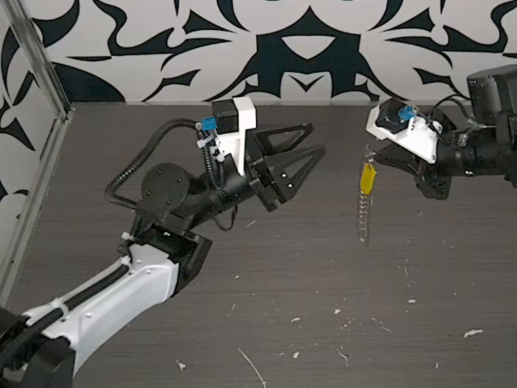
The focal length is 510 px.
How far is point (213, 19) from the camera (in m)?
1.103
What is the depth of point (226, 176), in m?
0.639
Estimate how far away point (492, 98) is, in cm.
55.5
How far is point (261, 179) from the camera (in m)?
0.617
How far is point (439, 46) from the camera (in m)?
1.166
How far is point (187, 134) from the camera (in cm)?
59.7
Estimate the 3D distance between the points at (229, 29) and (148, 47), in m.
0.185
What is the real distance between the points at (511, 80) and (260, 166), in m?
0.296
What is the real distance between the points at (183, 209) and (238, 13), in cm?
62.2
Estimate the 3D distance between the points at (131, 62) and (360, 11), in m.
0.522
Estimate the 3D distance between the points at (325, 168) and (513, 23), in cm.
71.4
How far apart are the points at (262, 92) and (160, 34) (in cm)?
27.4
